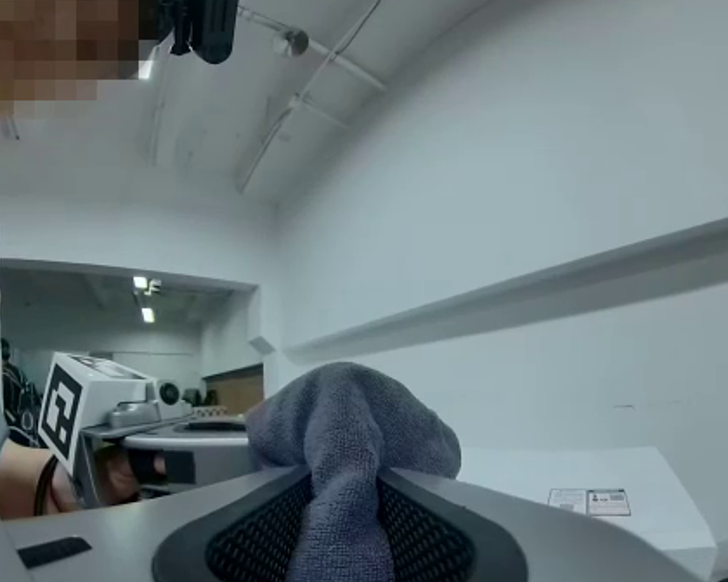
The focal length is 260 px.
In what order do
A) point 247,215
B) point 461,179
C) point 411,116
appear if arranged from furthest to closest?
point 247,215, point 411,116, point 461,179

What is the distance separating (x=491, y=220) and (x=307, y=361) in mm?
1733

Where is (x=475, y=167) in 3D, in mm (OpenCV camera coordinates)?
(485, -550, 1092)

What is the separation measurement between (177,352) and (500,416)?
5.109m

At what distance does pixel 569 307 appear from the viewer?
853mm

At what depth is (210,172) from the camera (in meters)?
2.354

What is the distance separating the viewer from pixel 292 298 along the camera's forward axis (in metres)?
2.195

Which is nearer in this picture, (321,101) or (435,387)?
(435,387)

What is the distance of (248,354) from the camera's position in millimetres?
3166

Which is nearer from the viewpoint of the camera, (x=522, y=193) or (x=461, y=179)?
(x=522, y=193)

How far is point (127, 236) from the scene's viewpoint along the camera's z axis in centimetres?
172.6

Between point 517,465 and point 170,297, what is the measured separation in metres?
5.118

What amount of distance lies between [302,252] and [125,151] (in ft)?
6.446

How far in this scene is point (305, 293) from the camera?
2019 millimetres

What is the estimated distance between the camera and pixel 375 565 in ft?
0.204

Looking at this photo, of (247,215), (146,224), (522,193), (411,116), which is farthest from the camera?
(247,215)

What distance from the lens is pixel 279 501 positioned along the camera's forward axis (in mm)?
68

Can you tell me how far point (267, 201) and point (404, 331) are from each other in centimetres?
213.1

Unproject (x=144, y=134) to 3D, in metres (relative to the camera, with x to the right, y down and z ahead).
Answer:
(-1.832, -1.468, 1.734)

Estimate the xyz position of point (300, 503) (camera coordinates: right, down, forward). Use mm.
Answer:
(-24, 81, 78)

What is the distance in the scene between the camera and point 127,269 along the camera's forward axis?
5.520 feet

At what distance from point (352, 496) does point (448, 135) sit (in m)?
1.484

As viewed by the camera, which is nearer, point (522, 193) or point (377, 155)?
point (522, 193)
